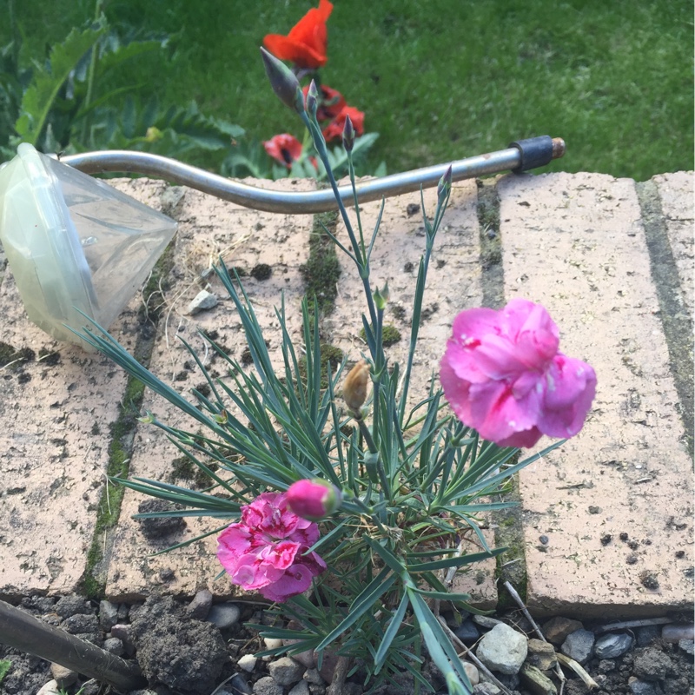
[INFO] proximity winner the pebble at [503, 649] vs the black rubber connector: The pebble
[INFO] proximity winner the pink dianthus flower at [514, 375] vs the metal rod at [325, 195]: The pink dianthus flower
[INFO] proximity winner the point at [621, 337] vs the point at [285, 528]: The point at [285, 528]
[INFO] proximity winner the point at [590, 144] vs the point at [582, 558]: The point at [582, 558]
[INFO] distance the black rubber connector at [533, 152] to the pink dianthus flower at [514, 375]: 28.4 cm
